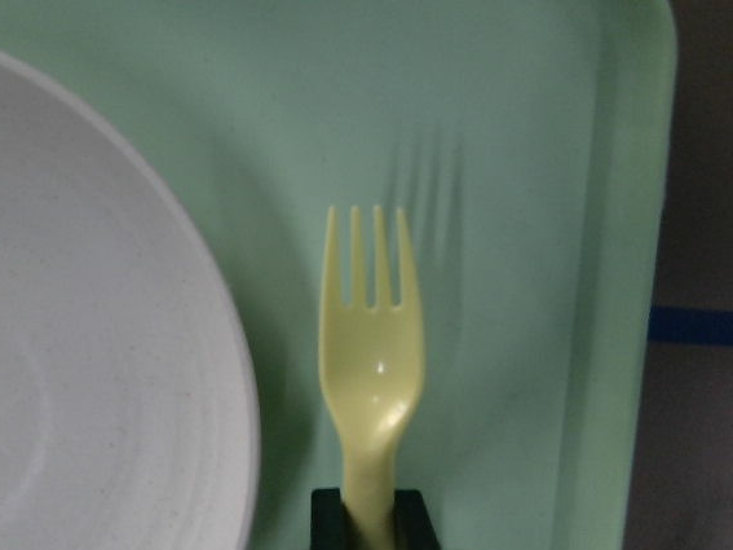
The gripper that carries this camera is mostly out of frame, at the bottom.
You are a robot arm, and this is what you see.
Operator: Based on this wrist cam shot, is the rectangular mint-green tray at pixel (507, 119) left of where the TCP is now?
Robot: No
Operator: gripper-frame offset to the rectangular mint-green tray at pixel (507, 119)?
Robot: Right by 1.5 inches, up by 4.3 inches and forward by 0.6 inches
